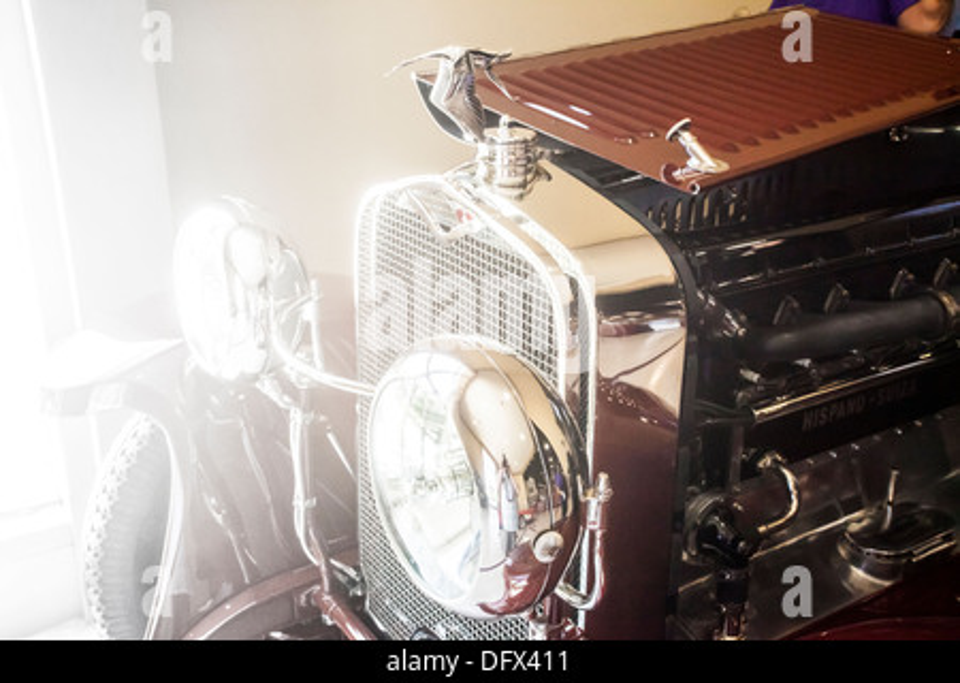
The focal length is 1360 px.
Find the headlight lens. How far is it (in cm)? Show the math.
Pixel: (474, 477)
Opposite edges: (440, 340), (510, 611)
Apparent size = √((510 − 440)² + (611 − 340)²) = 280 px
Real size ≈ 29.0 cm
Distance = focal length × real size ÷ apparent size = 1360 × 29.0 ÷ 280 = 140.9 cm
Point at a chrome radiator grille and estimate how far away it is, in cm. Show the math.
Pixel: (421, 304)
Opposite edges: (417, 632), (451, 188)
Apparent size = √((451 − 417)² + (632 − 188)²) = 445 px
Real size ≈ 58.0 cm
Distance = focal length × real size ÷ apparent size = 1360 × 58.0 ÷ 445 = 177.3 cm
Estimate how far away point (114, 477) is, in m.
1.994
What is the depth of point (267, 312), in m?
1.799
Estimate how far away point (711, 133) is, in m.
1.738
